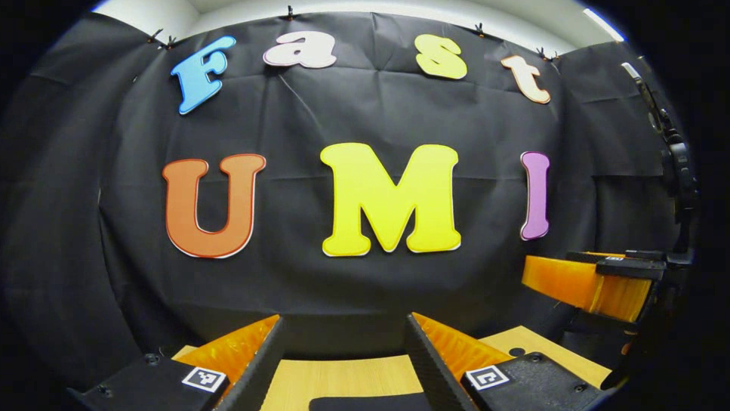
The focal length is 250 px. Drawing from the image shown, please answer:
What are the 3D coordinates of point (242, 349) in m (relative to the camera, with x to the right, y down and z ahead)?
(-0.058, 0.077, 0.085)

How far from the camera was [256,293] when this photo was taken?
0.511 metres

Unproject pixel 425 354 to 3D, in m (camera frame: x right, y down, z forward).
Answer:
(0.030, 0.079, 0.091)

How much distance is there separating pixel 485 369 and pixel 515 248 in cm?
71.8

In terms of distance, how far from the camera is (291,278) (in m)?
0.527

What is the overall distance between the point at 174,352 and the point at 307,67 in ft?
3.750

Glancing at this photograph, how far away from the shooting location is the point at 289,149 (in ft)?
1.877

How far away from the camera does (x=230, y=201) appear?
0.531m

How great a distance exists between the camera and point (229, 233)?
518mm

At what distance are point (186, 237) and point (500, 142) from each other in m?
0.960

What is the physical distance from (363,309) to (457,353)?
1.691 ft

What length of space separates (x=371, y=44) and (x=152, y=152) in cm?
82.1

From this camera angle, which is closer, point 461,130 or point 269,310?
point 269,310

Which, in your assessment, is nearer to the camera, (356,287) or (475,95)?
(356,287)

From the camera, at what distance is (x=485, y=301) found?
0.615m

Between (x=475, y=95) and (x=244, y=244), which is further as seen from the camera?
(x=475, y=95)

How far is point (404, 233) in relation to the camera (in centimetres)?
58.1

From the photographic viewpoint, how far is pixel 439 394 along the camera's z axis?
64mm

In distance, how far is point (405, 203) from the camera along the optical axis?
584 millimetres

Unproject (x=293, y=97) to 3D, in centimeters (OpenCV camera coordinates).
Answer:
(-19.6, -34.9, 60.1)

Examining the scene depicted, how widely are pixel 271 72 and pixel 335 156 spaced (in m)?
0.409
